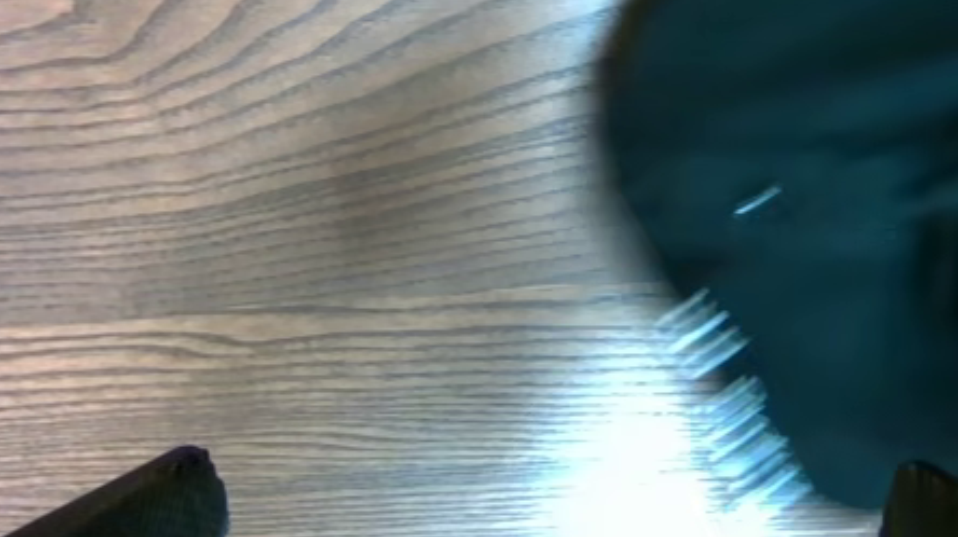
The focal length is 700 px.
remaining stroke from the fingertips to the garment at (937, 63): 180 mm
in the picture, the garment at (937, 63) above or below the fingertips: Above
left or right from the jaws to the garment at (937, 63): Right
